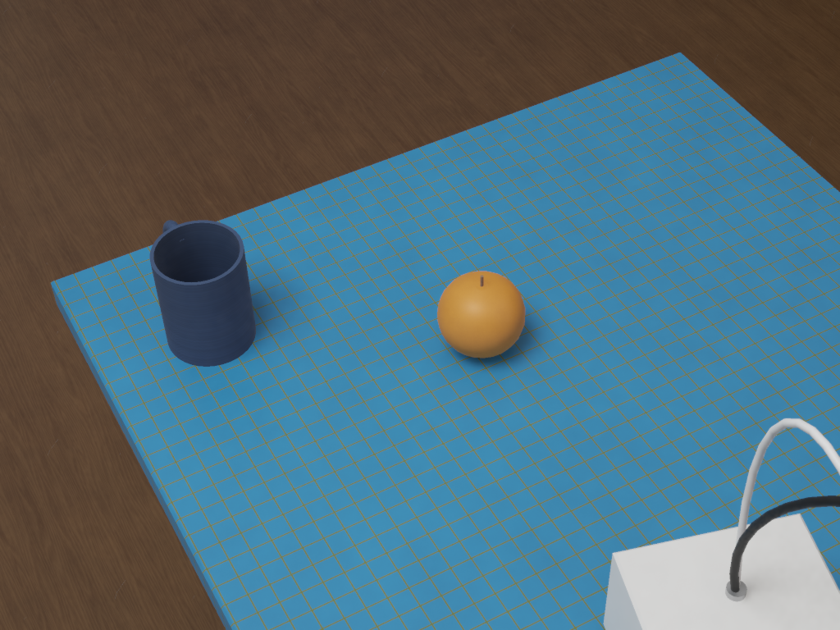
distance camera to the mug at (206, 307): 43.5 inches
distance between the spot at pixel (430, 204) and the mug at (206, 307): 10.3 inches
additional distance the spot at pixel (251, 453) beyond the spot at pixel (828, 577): 7.4 inches
